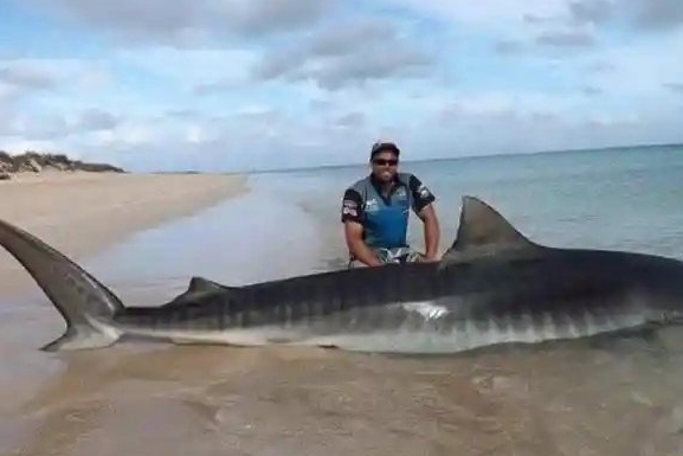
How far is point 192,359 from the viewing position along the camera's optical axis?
5069 millimetres

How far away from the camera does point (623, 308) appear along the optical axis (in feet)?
17.2

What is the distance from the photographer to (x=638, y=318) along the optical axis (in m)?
5.26

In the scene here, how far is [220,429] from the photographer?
3.86m

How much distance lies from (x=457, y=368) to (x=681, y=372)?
129cm

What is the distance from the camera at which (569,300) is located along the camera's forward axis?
5.19 meters

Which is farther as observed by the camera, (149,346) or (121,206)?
(121,206)

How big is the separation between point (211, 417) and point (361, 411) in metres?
0.75

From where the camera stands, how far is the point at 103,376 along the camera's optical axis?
189 inches

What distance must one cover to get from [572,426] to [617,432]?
0.20 meters

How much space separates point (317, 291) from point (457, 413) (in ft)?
4.66

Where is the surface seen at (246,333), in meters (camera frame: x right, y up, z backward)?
(-0.59, -0.65, -5.06)

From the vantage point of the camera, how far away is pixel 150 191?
31747 millimetres

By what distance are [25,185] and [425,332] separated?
2831 centimetres

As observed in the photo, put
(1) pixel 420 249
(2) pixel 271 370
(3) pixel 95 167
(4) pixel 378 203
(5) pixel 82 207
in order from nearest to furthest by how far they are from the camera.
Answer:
(2) pixel 271 370 < (4) pixel 378 203 < (1) pixel 420 249 < (5) pixel 82 207 < (3) pixel 95 167

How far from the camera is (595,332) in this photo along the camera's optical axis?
5181 millimetres

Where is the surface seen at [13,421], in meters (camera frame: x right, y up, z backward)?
(-1.60, -0.94, -3.99)

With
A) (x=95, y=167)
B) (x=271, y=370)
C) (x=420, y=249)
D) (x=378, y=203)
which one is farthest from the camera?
(x=95, y=167)

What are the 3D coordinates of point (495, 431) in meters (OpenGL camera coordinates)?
(0.71, -0.94, -3.77)

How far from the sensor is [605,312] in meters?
5.21

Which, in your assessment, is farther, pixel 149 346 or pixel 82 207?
pixel 82 207

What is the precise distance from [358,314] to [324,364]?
393mm

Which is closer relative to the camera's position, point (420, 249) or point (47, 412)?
point (47, 412)
